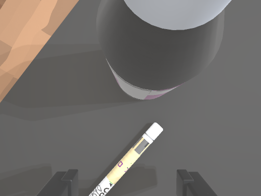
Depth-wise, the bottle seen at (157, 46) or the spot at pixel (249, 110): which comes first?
the bottle seen at (157, 46)

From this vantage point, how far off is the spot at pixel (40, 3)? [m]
0.177 metres

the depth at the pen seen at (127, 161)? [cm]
15.7 centimetres

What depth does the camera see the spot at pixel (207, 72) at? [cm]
17.1 centimetres

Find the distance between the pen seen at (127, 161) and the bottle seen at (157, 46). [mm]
120 millimetres

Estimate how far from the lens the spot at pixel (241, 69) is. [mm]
171 millimetres

